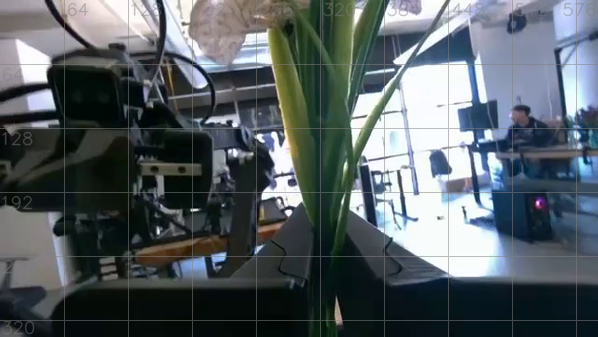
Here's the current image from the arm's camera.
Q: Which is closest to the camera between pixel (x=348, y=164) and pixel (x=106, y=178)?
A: pixel (x=348, y=164)
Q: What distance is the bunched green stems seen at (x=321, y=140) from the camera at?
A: around 0.08 meters
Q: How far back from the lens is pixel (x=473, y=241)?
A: around 3.10 meters
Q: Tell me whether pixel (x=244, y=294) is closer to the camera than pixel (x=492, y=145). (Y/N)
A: Y
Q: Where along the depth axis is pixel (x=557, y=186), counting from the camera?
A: around 2.77 meters
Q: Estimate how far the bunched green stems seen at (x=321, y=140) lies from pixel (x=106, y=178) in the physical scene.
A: around 0.19 meters
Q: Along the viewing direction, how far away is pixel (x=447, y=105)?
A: around 4.57 meters
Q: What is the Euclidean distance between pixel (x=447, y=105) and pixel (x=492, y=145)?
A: around 1.17 meters
